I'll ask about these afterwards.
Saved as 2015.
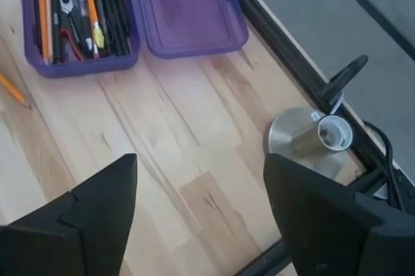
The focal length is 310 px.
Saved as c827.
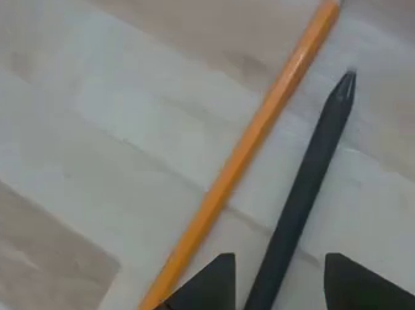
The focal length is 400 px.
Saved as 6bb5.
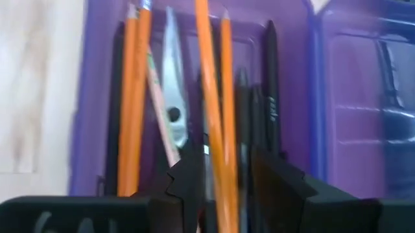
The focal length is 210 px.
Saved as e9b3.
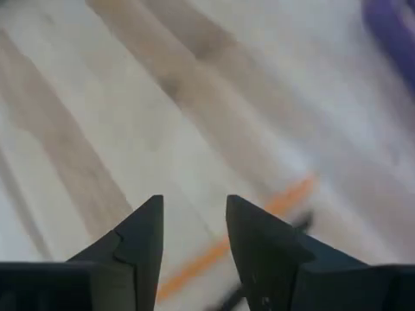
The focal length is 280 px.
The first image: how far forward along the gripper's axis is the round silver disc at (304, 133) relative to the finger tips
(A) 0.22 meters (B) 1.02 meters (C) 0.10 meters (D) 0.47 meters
A
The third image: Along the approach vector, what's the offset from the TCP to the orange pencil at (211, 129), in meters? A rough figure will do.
0.02 meters
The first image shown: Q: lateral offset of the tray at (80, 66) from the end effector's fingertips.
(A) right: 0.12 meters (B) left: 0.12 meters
B
